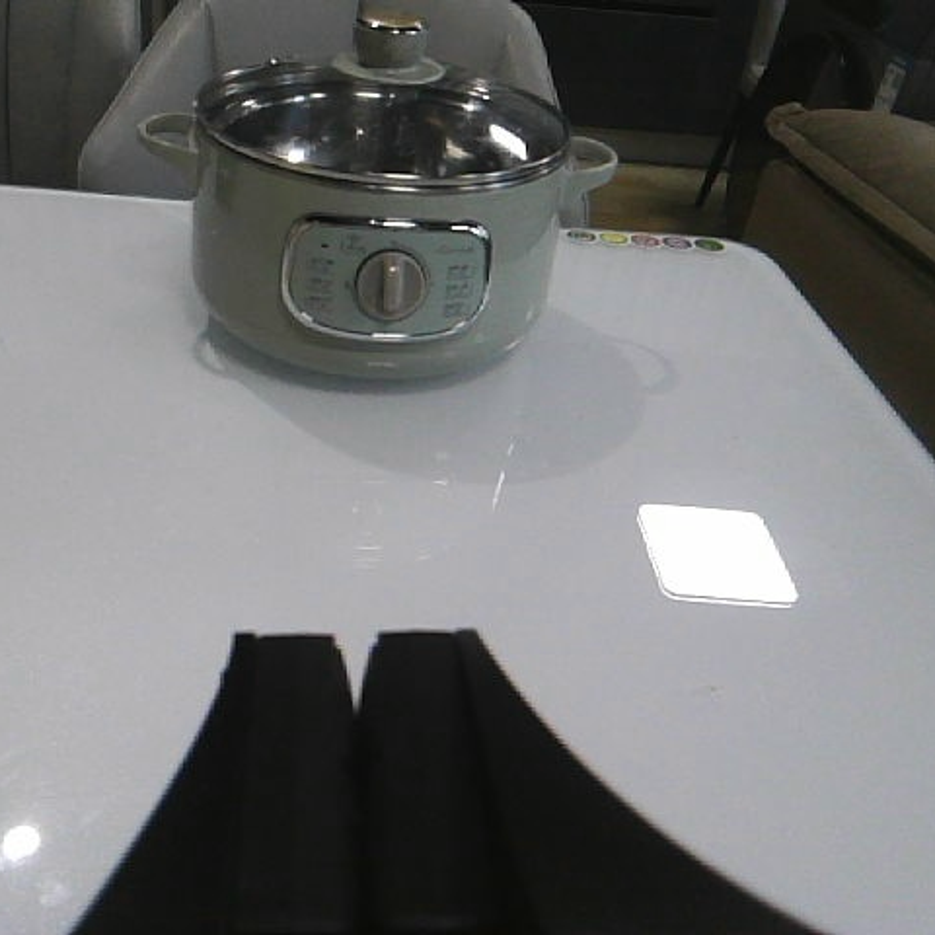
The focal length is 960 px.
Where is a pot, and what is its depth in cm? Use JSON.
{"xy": [384, 189], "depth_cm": 52.1}
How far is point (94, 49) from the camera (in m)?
1.301
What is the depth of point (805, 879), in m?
0.357
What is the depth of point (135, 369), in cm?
61.3
